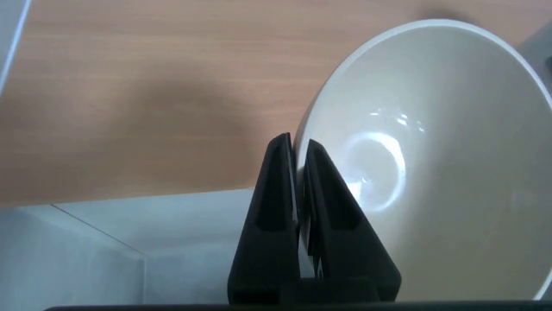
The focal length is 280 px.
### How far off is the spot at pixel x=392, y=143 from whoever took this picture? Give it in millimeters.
175 mm.

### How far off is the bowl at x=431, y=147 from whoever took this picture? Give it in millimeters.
174 mm.

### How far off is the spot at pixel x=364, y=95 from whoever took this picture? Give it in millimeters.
154 mm.

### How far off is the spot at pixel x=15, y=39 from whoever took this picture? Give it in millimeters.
339 mm.

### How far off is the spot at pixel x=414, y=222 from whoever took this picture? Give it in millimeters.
177 mm.

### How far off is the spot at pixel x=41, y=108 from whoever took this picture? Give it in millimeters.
321 mm.

